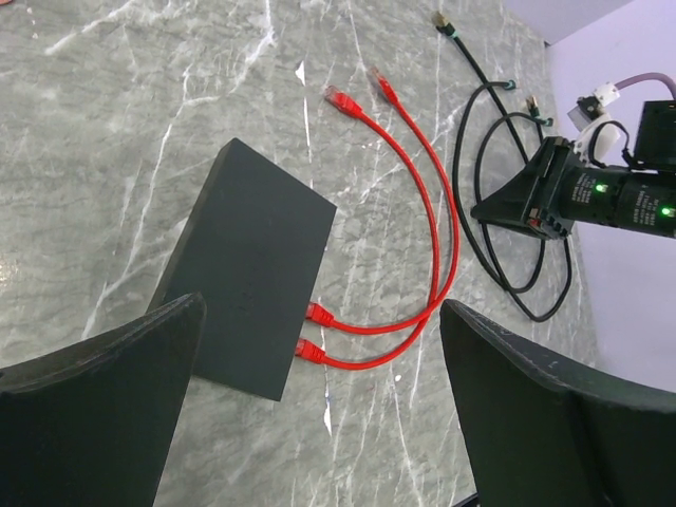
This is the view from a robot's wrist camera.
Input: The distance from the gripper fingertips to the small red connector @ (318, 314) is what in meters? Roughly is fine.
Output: The small red connector @ (318, 314) sits 0.18 m from the gripper's fingertips.
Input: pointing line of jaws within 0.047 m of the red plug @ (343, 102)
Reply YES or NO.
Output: NO
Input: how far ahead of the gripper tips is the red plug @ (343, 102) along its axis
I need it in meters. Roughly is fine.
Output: Moving straight along its axis, the tool tip reaches the level of the red plug @ (343, 102) after 0.28 m.
